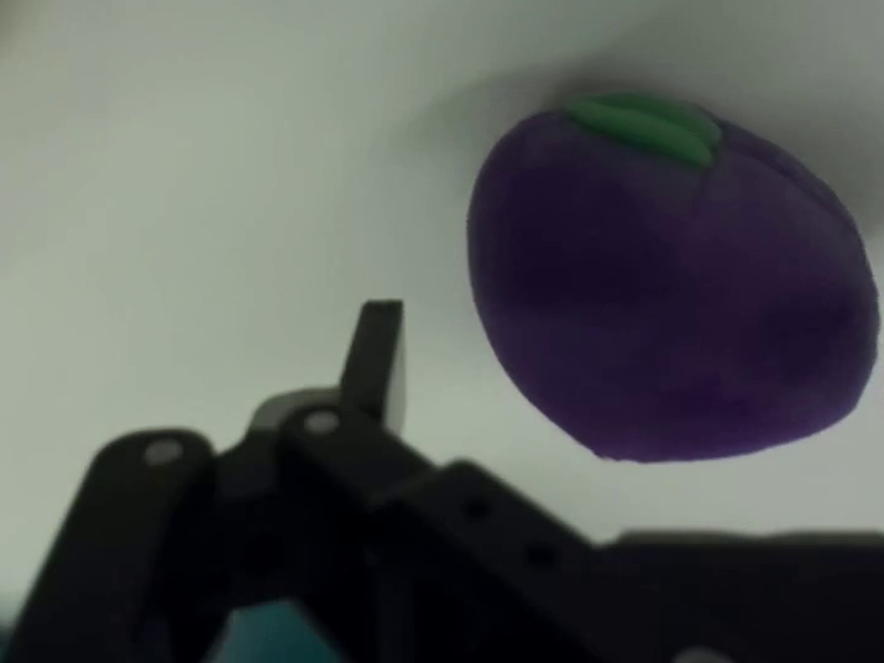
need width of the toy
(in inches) 2.9
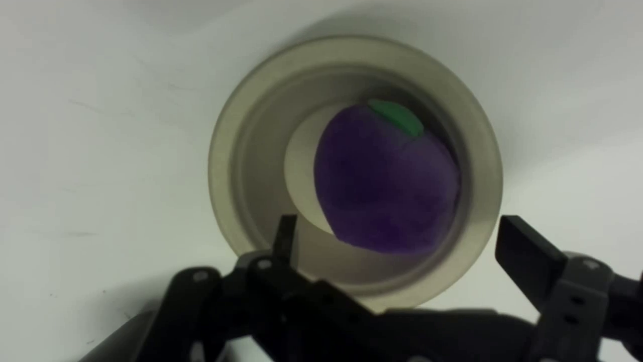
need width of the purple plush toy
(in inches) 2.9
